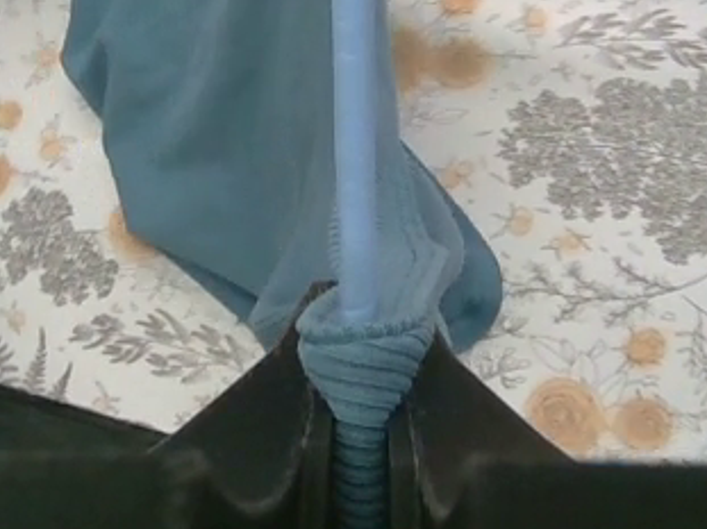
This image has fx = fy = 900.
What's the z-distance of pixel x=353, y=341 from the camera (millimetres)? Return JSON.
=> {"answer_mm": 110}
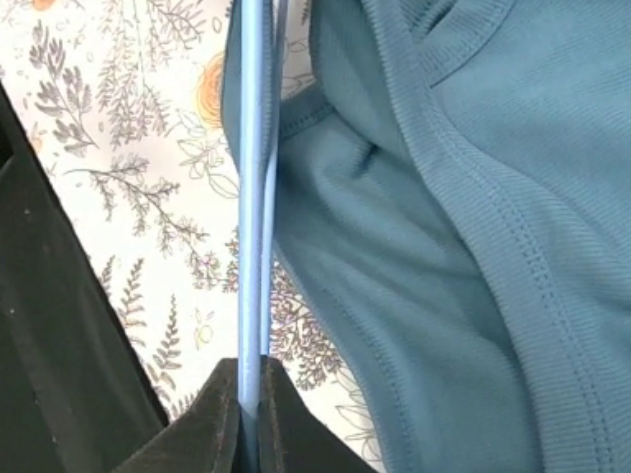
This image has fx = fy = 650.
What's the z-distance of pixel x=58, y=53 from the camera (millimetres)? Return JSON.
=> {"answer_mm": 379}
